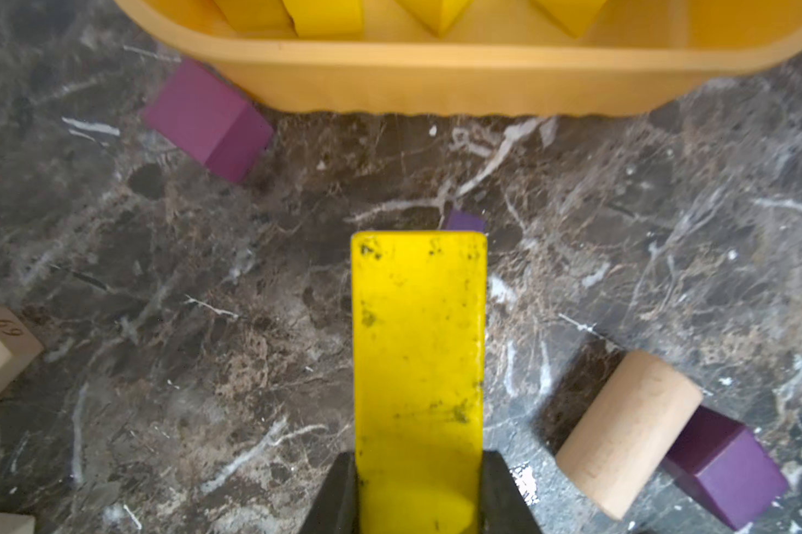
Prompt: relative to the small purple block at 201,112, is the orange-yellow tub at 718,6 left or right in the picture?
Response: right

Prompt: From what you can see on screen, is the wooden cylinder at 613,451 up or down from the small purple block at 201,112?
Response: down

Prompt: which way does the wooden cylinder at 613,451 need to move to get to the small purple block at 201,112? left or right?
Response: left

